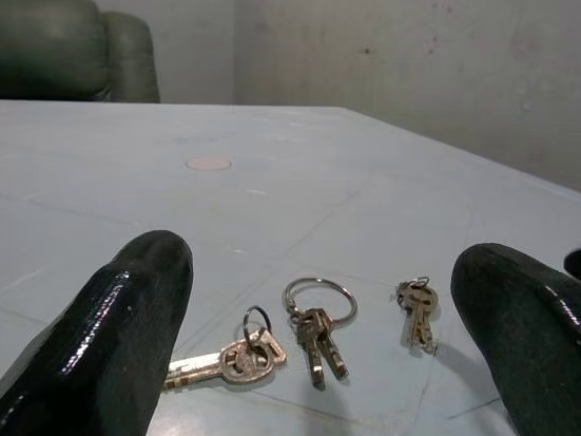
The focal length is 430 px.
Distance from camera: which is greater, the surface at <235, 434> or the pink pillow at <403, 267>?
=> I can't answer that: there isn't a pink pillow in the photo.
In terms of distance to the camera, which is greater: the surface at <339, 333> or the surface at <548, 95>?
=> The surface at <548, 95> is the more distant one.
I want to know how far the small key at <417, 310> is from the camera. (in metres)
=> 0.242 m.
